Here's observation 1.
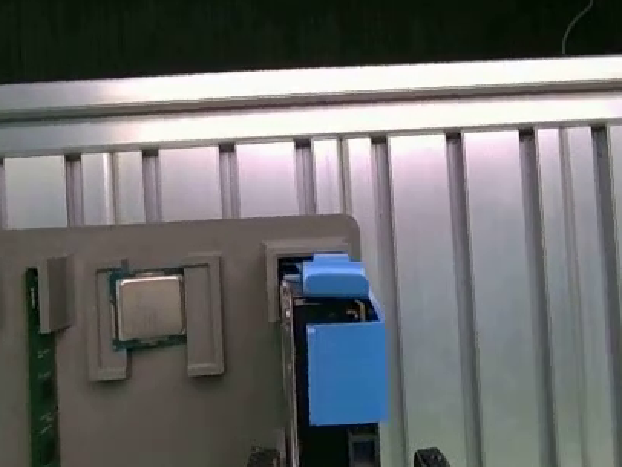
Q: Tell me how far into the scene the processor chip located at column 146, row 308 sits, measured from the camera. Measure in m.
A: From where the picture was taken, the processor chip located at column 146, row 308 is about 0.294 m away.
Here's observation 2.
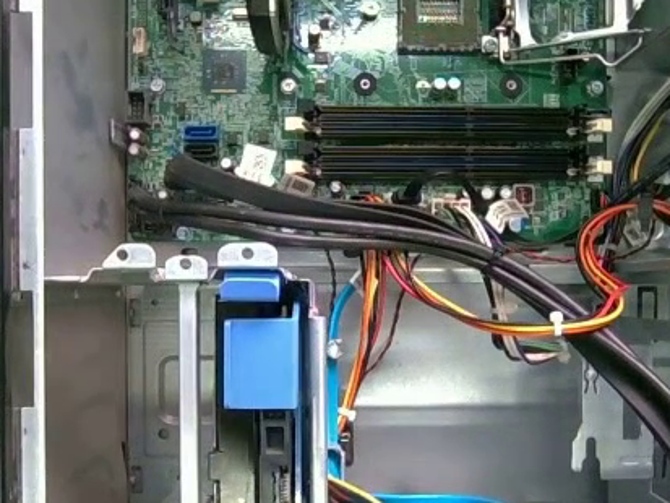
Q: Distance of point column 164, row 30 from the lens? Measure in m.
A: From the viewpoint of this photo, point column 164, row 30 is 0.330 m away.
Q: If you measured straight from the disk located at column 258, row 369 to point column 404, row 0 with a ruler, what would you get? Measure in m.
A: The actual distance between the disk located at column 258, row 369 and point column 404, row 0 is close to 0.227 m.
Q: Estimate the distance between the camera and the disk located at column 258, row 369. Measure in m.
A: The depth of the disk located at column 258, row 369 is 0.183 m.
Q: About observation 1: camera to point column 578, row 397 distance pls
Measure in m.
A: Point column 578, row 397 has a depth from the camera of 0.321 m.
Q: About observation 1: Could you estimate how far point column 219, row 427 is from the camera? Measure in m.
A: Relative to the camera, point column 219, row 427 sits at a depth of 0.306 m.
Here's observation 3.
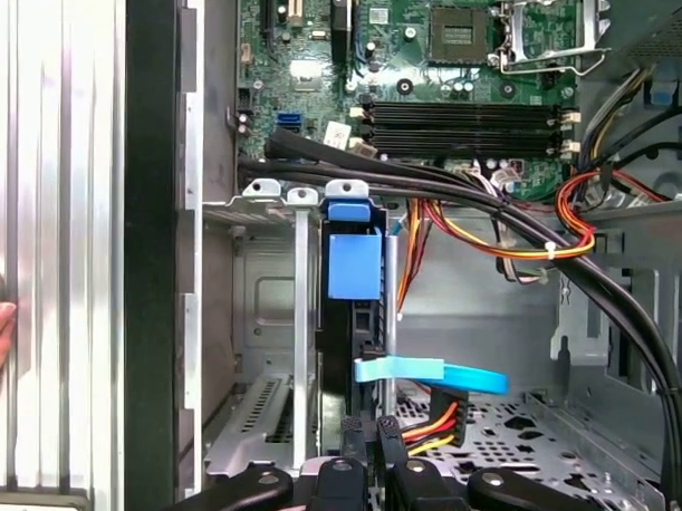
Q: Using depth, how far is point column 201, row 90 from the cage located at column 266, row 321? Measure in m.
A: Measured point to point, point column 201, row 90 and the cage located at column 266, row 321 are 0.199 m apart.
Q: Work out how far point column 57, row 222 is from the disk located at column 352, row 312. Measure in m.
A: Straight-line distance, point column 57, row 222 to the disk located at column 352, row 312: 0.271 m.
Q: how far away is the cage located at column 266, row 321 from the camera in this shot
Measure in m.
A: The cage located at column 266, row 321 sits 0.332 m from the camera.
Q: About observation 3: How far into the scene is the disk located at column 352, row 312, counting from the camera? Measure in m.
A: From where the picture was taken, the disk located at column 352, row 312 is about 0.183 m away.
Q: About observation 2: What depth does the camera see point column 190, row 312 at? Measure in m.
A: From the lens, point column 190, row 312 is about 0.188 m away.
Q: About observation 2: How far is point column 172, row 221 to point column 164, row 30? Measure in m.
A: The distance of point column 172, row 221 from point column 164, row 30 is about 0.115 m.
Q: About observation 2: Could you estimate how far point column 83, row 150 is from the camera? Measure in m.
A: Along the camera's viewing axis, point column 83, row 150 is 0.267 m out.
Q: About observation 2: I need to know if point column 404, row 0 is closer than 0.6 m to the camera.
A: yes
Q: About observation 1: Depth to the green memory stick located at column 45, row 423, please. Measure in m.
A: The range from the camera to the green memory stick located at column 45, row 423 is 0.289 m.
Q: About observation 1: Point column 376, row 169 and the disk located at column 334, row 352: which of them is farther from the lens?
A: Out of point column 376, row 169 and the disk located at column 334, row 352, the one further from the camera is point column 376, row 169.
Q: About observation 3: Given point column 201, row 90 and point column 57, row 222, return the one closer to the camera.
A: Between point column 201, row 90 and point column 57, row 222, the lens is nearest to point column 201, row 90.
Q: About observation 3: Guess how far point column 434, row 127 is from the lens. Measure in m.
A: The z-distance from the camera to point column 434, row 127 is 0.313 m.
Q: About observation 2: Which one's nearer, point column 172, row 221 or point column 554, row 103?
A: Comparing point column 172, row 221 and point column 554, row 103, the smaller distance from the camera belongs to point column 172, row 221.
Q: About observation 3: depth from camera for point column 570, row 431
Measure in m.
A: Along the camera's viewing axis, point column 570, row 431 is 0.260 m out.
